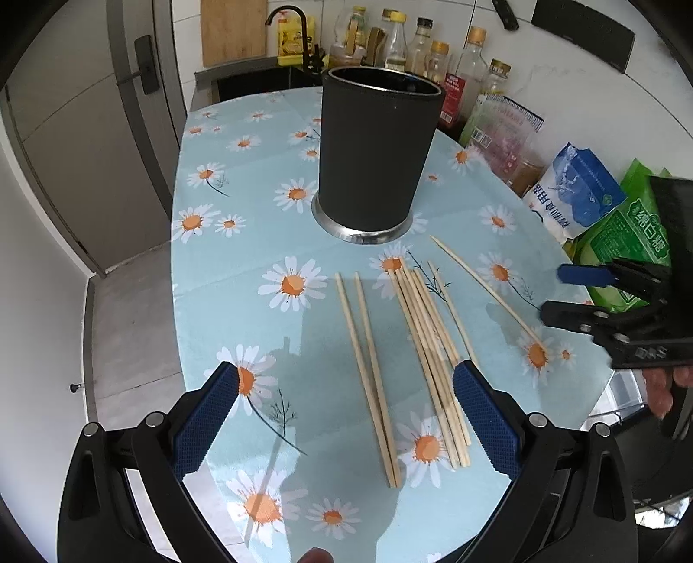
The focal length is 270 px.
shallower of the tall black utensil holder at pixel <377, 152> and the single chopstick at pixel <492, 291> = tall black utensil holder
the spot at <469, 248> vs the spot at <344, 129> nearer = spot at <344, 129>
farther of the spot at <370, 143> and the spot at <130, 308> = spot at <130, 308>
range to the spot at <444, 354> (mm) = 221
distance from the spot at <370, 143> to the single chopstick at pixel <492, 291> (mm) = 197
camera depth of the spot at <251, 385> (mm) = 194
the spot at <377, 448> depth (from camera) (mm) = 177
